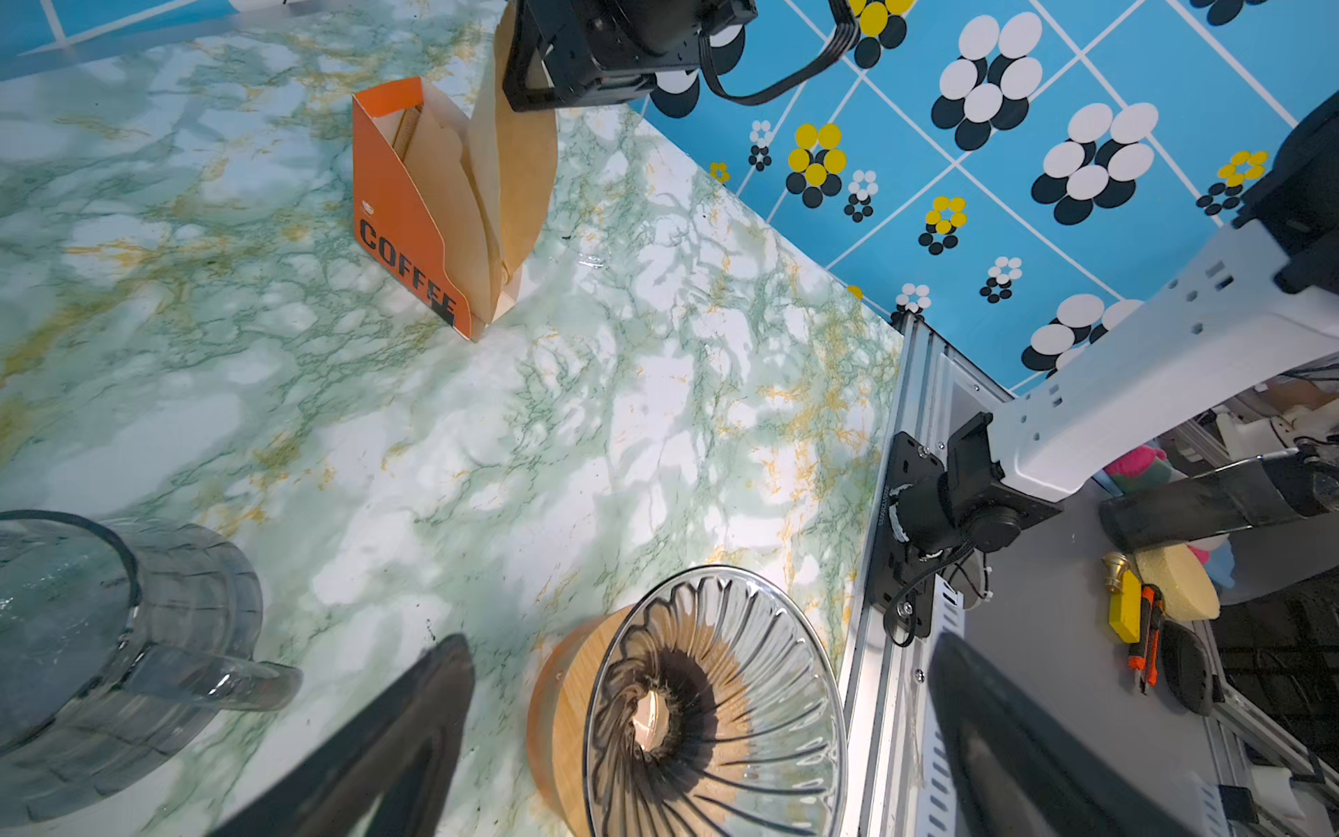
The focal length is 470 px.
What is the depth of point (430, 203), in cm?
30.2
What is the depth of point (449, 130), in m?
0.314
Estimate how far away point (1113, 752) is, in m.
0.475
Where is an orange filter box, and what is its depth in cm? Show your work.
Pixel: (453, 176)
Endpoints: (354, 173), (555, 171)
Size in pixels = sqrt((555 - 354)**2 + (173 - 171)**2) = 201 px
Real size ~ 13.8 cm
Distance = focal length * real size / size in pixels = 470 * 13.8 / 201 = 32.3 cm
